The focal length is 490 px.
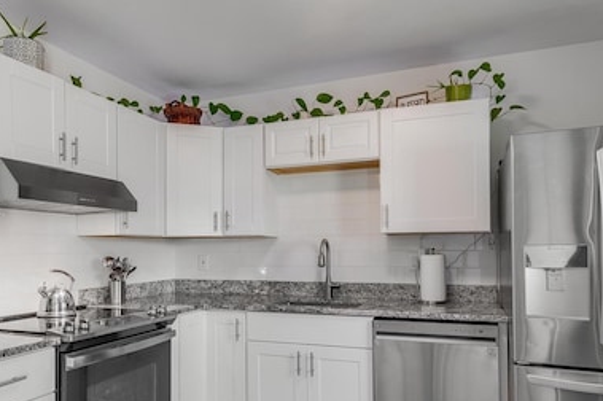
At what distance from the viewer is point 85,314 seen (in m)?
2.61

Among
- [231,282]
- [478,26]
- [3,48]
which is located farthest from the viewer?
[231,282]

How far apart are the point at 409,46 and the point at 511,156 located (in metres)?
1.06

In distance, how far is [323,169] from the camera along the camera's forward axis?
3.55 metres

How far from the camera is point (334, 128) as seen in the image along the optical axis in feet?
10.8

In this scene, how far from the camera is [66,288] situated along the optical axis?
272cm

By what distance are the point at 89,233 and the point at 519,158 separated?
95.2 inches

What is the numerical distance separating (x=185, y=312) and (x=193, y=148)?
3.92ft

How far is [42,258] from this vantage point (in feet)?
8.79

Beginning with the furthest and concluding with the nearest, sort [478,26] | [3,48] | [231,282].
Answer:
1. [231,282]
2. [478,26]
3. [3,48]

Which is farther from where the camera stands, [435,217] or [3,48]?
[435,217]

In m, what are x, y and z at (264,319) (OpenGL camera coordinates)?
(-0.24, -0.75, -3.01)

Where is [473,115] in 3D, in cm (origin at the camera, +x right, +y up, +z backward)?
(100, 49, -304)

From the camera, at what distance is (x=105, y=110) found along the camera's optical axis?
9.22 feet

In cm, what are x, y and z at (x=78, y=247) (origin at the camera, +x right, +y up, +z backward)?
(-140, -30, -296)

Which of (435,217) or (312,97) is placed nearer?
(435,217)

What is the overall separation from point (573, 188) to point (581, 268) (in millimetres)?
365

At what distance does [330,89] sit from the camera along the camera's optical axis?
374 cm

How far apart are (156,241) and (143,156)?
2.76 ft

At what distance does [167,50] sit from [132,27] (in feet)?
1.09

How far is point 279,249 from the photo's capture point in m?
3.67

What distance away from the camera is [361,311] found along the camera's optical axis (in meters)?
2.84

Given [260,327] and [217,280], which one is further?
[217,280]
